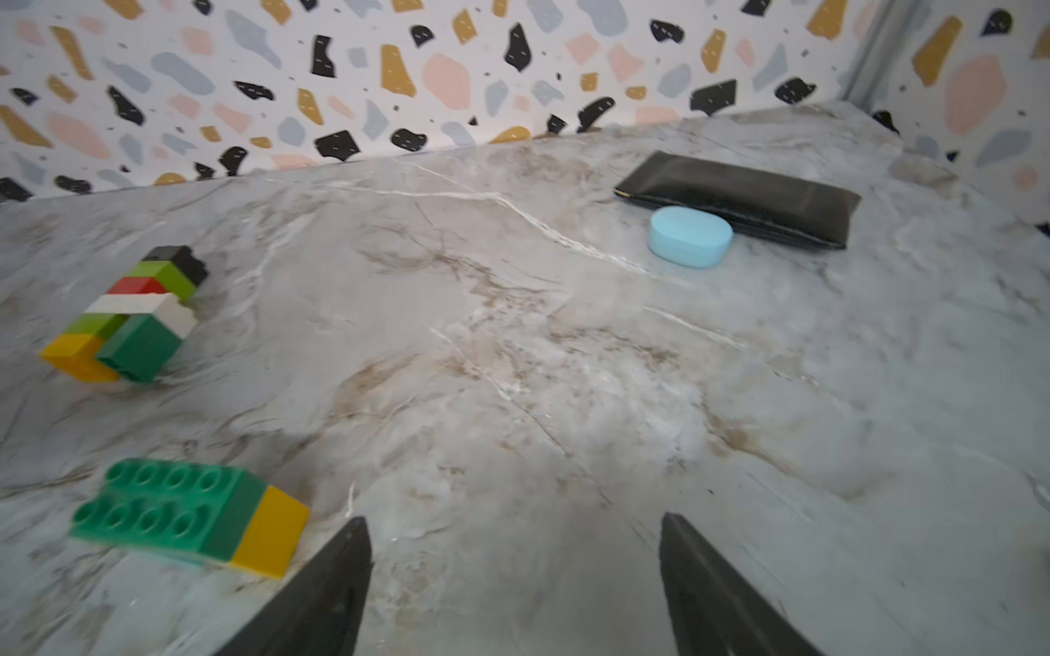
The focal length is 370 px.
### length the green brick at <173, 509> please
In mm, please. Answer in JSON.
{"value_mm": 64}

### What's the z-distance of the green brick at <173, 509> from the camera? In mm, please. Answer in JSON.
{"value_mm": 155}

